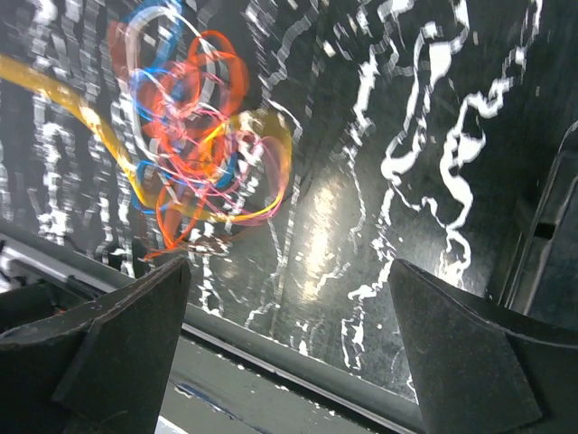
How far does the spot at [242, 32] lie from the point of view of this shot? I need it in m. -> Its depth is about 0.292 metres.
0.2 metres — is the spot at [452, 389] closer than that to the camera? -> yes
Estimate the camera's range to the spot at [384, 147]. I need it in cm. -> Estimated at 25.7 centimetres.
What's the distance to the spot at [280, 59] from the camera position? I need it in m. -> The spot at [280, 59] sits about 0.282 metres away.
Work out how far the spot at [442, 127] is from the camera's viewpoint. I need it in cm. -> The spot at [442, 127] sits about 23.7 centimetres away.
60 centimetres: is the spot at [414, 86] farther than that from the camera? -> no
